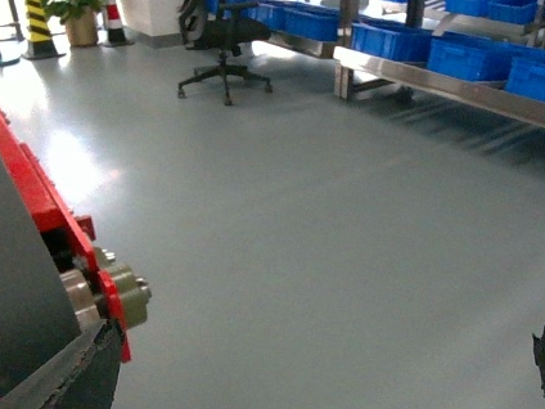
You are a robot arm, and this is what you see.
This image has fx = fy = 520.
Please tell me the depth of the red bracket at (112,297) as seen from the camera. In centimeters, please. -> 47.0 centimeters
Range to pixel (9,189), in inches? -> 24.9 inches
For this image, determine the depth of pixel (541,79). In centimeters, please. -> 236.0 centimeters
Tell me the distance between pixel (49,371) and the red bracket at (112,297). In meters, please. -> 0.410 meters
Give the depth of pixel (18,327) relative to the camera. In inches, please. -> 17.6 inches
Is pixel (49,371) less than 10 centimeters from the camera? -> yes
